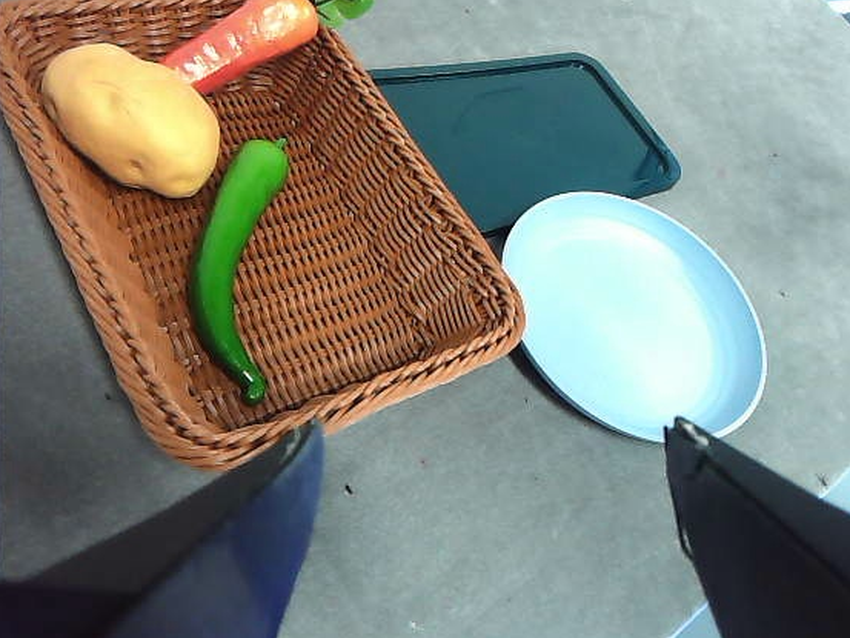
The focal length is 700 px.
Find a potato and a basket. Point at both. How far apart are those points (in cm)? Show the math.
Potato: pixel (131, 120), depth ~ 35.2 cm
Basket: pixel (380, 378), depth ~ 33.1 cm
Offset in the image plane ~ 18.1 cm
Depth offset = 35.2 - 33.1 = 2.1 cm
Straight-line distance = sqrt(offset in the image plane**2 + depth offset**2) = sqrt(18.1**2 + 2.1**2) = 18.2 cm
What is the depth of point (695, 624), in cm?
38.7
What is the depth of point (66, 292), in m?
0.360
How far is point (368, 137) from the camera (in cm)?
43.6
